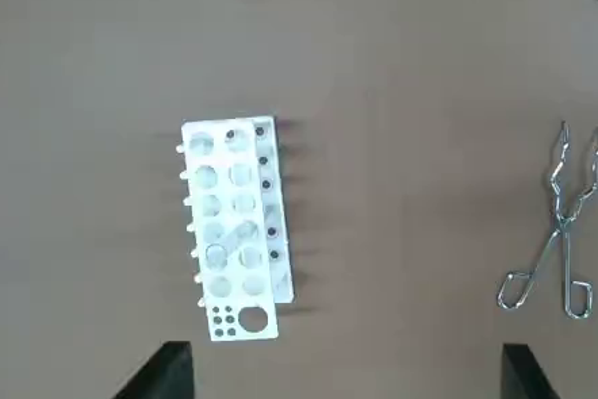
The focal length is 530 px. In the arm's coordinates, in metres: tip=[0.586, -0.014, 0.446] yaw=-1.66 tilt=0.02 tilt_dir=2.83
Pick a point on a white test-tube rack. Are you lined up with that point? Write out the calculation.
White test-tube rack: pixel (236, 227)
Going straight down, the gripper lands at: (380, 165)
Error right in the picture ≈ -0.139 m
Error up in the picture ≈ -0.049 m
Picture right, in the arm's axes = (cos(yaw), sin(yaw)) = (cos(-1.66), sin(-1.66)) = (-0.089, -0.996)
Picture up, in the arm's axes = (-sin(yaw), cos(yaw)) = (0.996, -0.089)
Move = error right × picture right + error up × picture up = -0.139 × (-0.089, -0.996) + (-0.049) × (0.996, -0.089) = (-0.036, 0.143) m
Target = tip + move = (0.586, -0.014) + (-0.036, 0.143) = (0.550, 0.129) m
Length of the move = √((-0.036)² + 0.143²) = 0.147 m
Lined up (within 0.02 m)? 0.147 ≥ 0.02, so no
